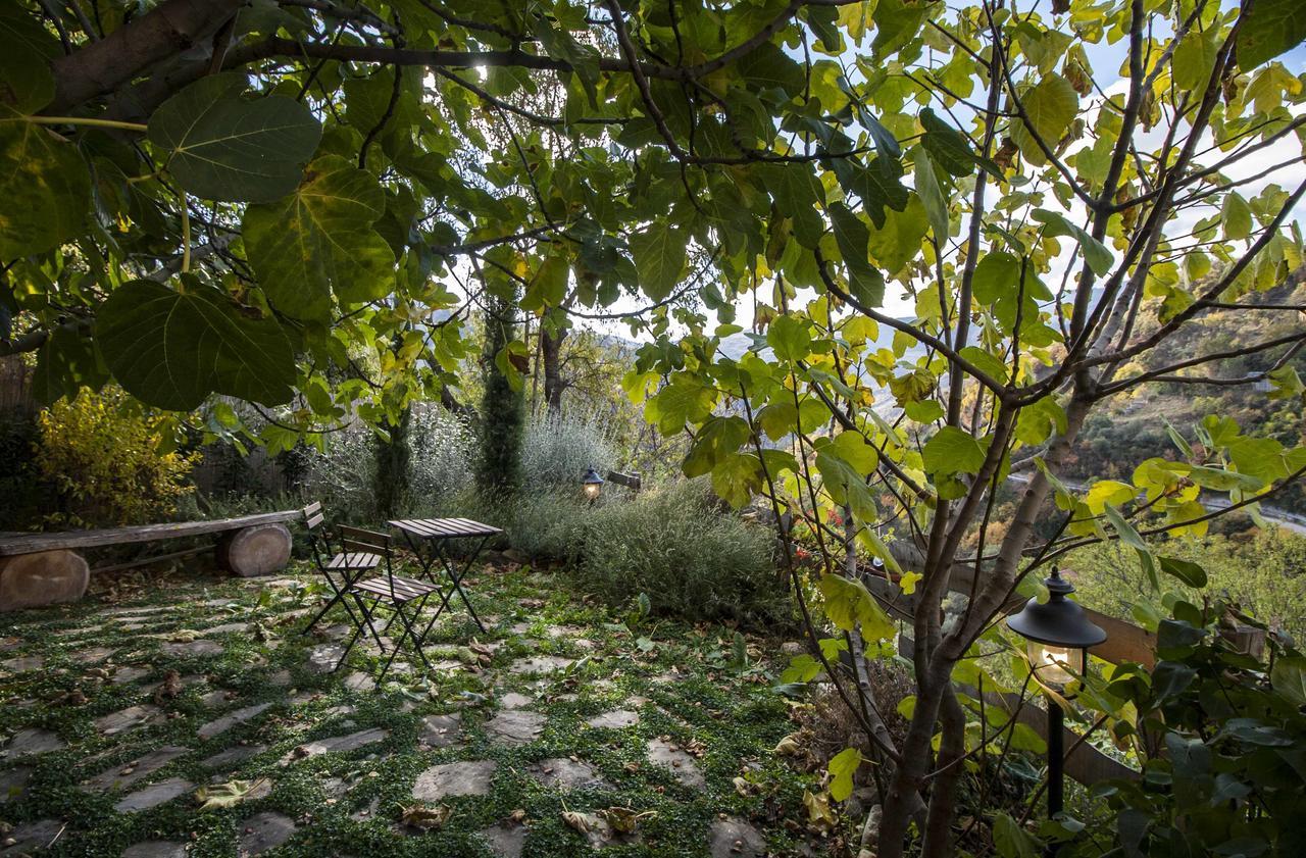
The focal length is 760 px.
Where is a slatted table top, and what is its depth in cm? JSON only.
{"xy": [444, 527], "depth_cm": 426.9}
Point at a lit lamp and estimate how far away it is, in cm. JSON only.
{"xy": [1057, 662], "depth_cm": 169.7}
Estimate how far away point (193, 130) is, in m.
0.995
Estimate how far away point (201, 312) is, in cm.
103.3
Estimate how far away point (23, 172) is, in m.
1.004
